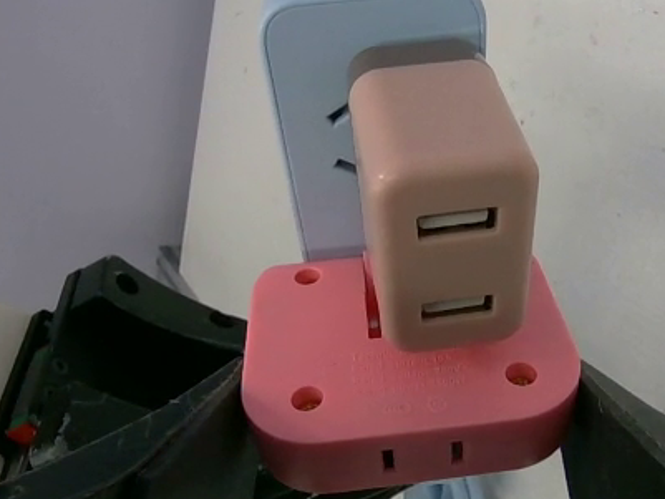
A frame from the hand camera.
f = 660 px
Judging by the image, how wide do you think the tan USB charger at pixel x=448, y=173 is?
26mm

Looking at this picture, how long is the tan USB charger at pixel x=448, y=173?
53mm

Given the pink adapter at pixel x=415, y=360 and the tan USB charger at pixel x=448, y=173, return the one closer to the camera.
The tan USB charger

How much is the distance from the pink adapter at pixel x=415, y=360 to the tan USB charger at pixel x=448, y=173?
44mm

